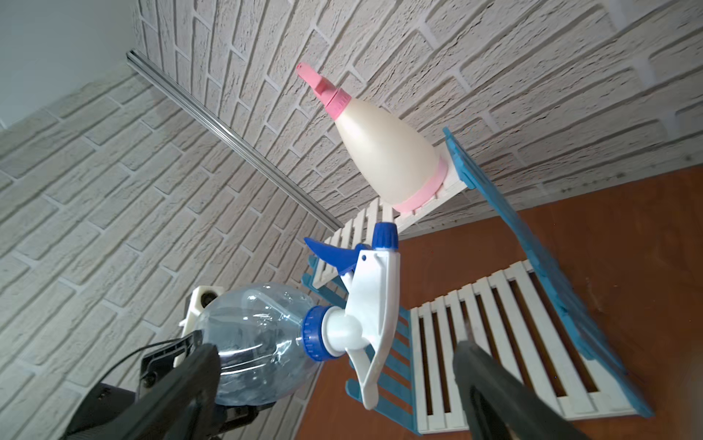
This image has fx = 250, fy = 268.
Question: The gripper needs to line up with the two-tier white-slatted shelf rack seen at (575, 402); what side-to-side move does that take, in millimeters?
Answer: 281 millimeters to the right

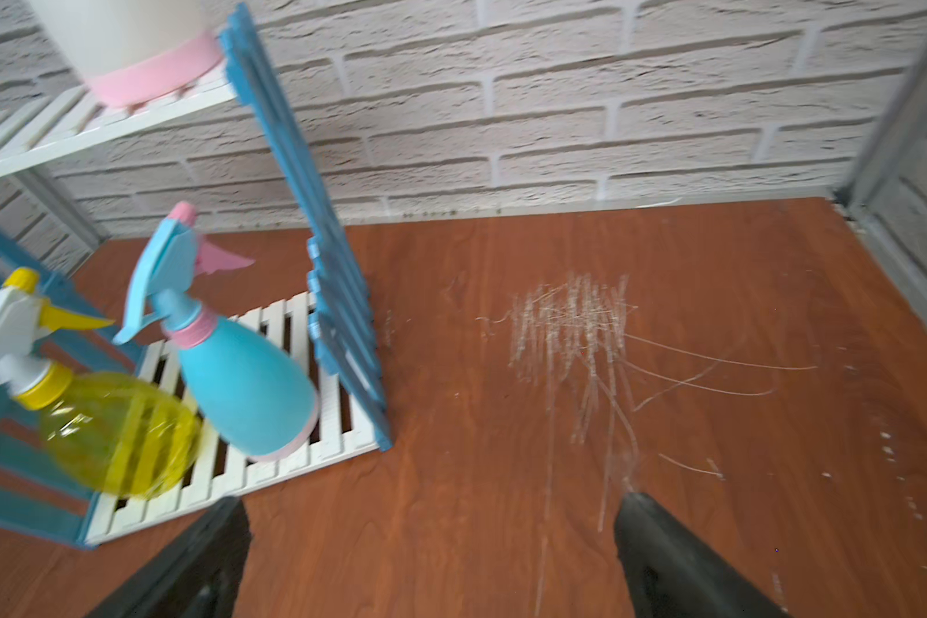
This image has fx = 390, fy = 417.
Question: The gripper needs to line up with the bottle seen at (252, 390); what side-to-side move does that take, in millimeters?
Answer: 151 millimeters to the left

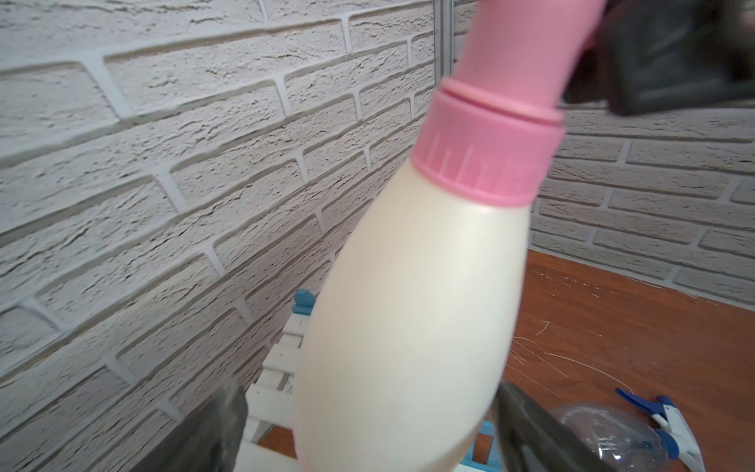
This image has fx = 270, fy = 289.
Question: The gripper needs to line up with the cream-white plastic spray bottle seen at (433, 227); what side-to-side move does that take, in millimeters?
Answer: 15 millimeters to the right

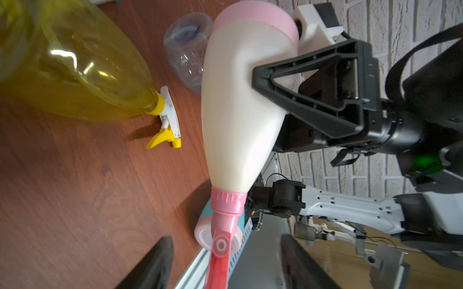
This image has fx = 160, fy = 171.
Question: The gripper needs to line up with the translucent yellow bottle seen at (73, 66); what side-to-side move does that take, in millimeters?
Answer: 110 millimeters to the left

